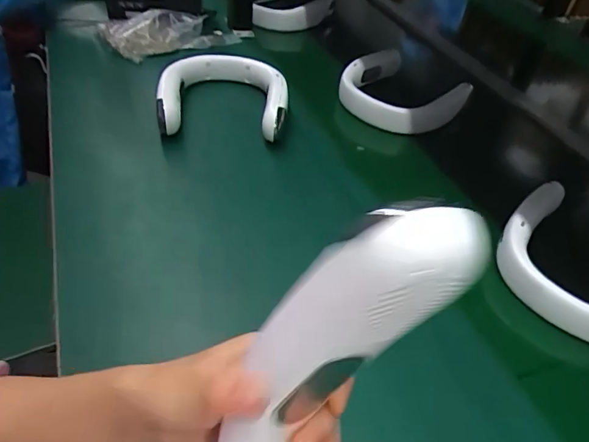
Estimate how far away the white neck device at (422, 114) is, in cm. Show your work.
Edges: (345, 67), (454, 117)
Real size ≈ 20.9 cm
Size in pixels = √((454 − 345)² + (117 − 67)²) = 120 px
Focal length ≈ 460 px
Depth = focal length × real size / size in pixels = 460 × 20.9 / 120 = 80.1 cm
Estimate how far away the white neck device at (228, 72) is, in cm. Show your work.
Edges: (156, 92), (288, 101)
Real size ≈ 19.9 cm
Size in pixels = √((288 − 156)² + (101 − 92)²) = 132 px
Depth = focal length × real size / size in pixels = 460 × 19.9 / 132 = 69.3 cm
